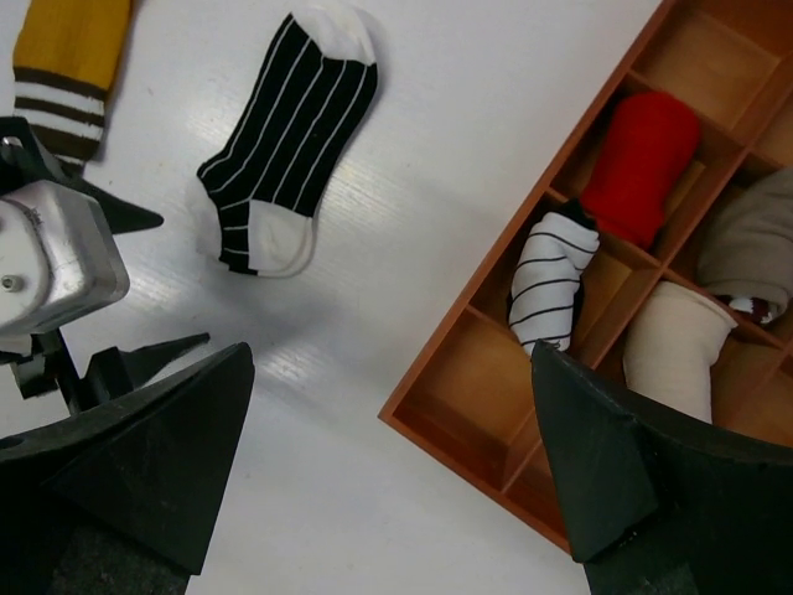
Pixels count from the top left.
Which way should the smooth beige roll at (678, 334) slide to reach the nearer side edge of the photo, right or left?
Right.
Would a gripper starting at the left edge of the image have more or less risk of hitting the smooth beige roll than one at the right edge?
Less.
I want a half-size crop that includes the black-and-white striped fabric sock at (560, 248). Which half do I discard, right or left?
Left.
